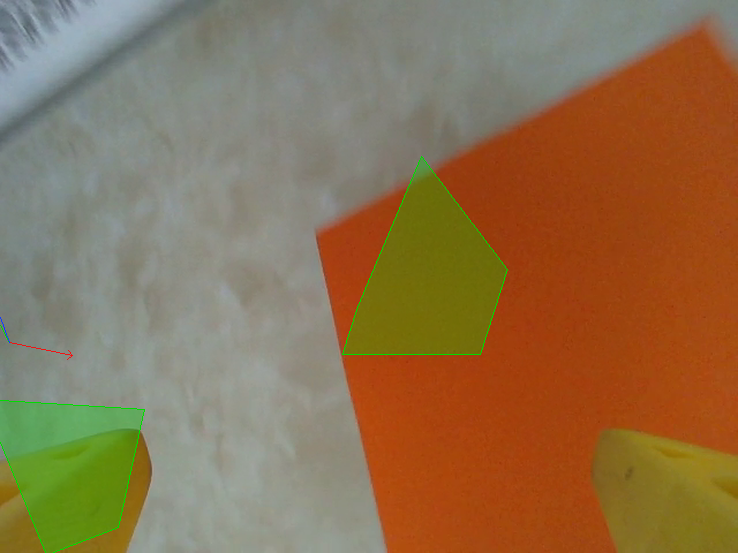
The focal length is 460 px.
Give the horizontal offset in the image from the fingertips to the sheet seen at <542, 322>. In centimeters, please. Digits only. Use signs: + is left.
-7.0
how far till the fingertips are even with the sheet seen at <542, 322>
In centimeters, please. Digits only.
8.8
